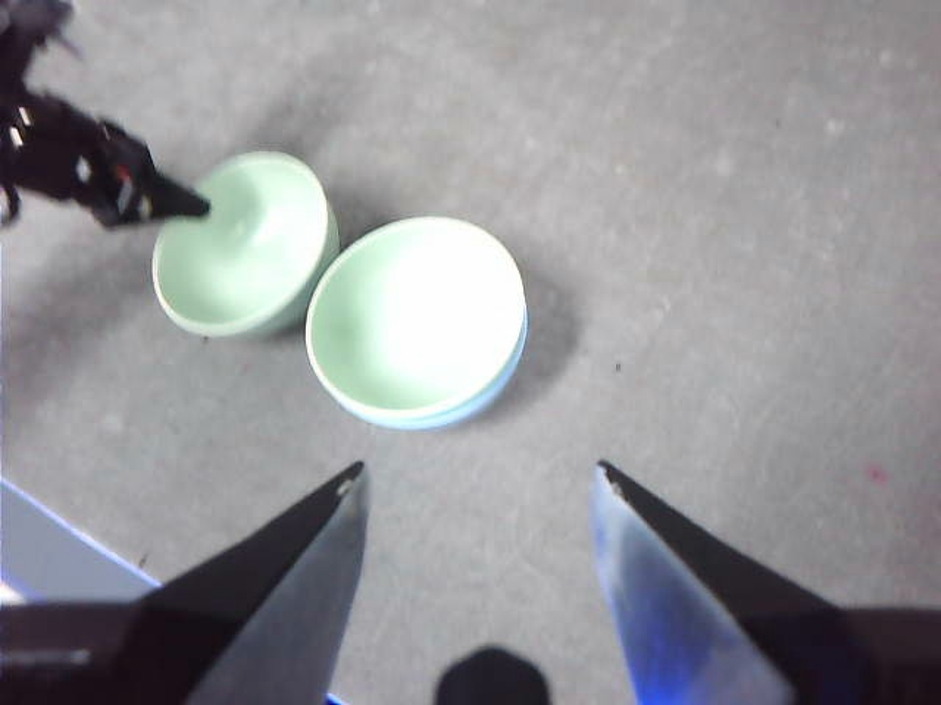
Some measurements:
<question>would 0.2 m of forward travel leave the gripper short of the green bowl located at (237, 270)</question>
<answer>yes</answer>
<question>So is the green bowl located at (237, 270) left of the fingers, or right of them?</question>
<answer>left</answer>
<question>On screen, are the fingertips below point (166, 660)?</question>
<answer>no</answer>
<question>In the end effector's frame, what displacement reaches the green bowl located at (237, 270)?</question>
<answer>0.182 m to the left / 0.052 m down / 0.371 m forward</answer>
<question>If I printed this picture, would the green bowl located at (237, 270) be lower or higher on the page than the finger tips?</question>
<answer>higher</answer>
